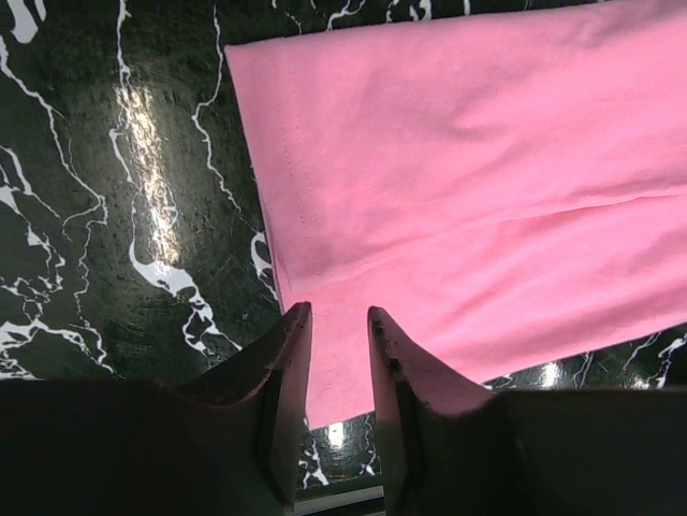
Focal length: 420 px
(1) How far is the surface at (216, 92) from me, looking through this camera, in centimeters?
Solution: 17.0 cm, roughly.
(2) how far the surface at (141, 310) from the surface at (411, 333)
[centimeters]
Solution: Looks like 14.7 cm.
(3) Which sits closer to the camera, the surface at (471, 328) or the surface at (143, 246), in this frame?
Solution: The surface at (143, 246) is closest.
